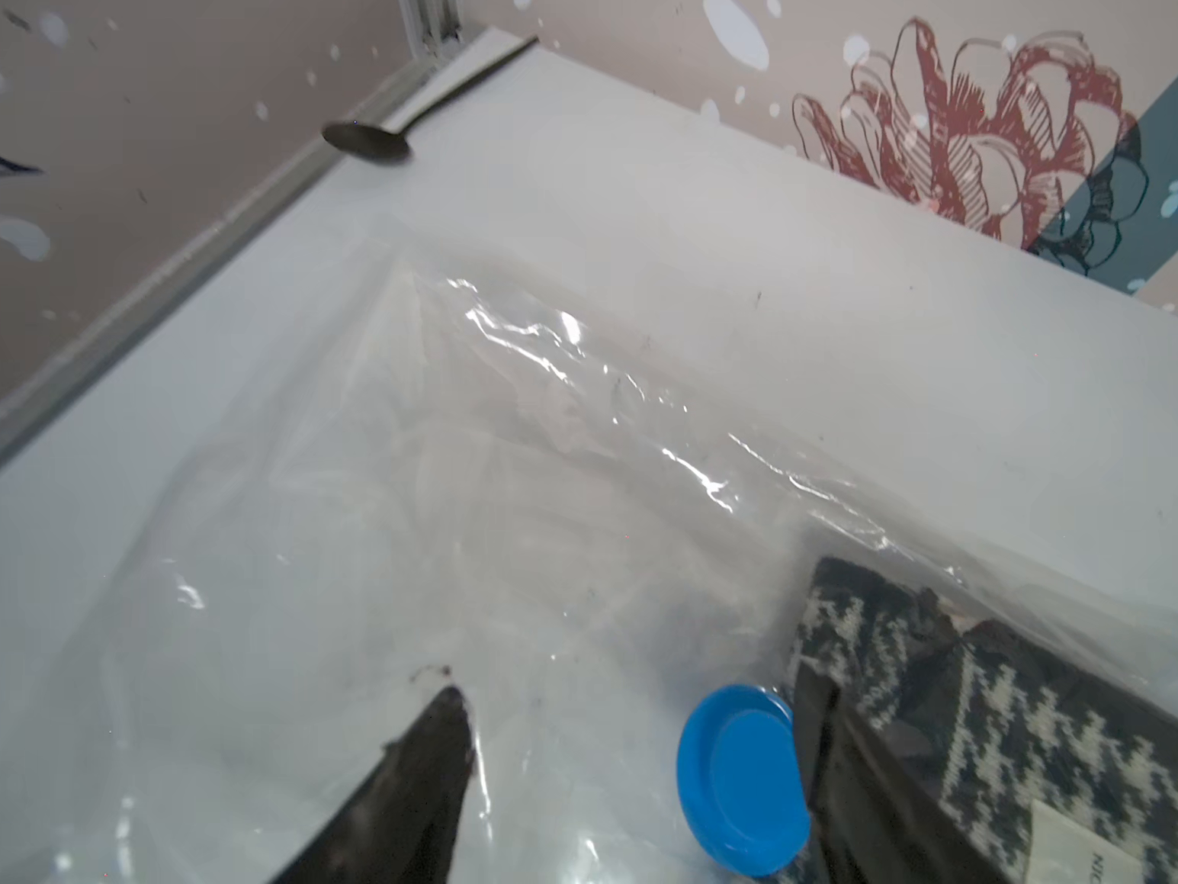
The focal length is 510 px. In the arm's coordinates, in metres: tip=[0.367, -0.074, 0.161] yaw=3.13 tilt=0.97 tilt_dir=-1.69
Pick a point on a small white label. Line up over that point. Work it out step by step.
Small white label: at (1080, 853)
Spot straight below the gripper: (582, 710)
Error right in the image ≈ 0.178 m
Error up in the image ≈ -0.044 m
Image right, in the arm's axes = (cos(yaw), sin(yaw)) = (cos(3.13), sin(3.13)) = (-1.000, 0.012)
Image up, in the arm's axes = (-sin(yaw), cos(yaw)) = (-0.012, -1.000)
Move = error right · image right + error up · image up = 0.178 · (-1.000, 0.012) + (-0.044) · (-0.012, -1.000) = (-0.177, 0.046) m
New position = tip + move = (0.367, -0.074) + (-0.177, 0.046) = (0.190, -0.028) m
Length of the move = √((-0.177)² + 0.046²) = 0.183 m
Lined up to begin with (within 0.02 m)? 0.183 ≥ 0.02, so no
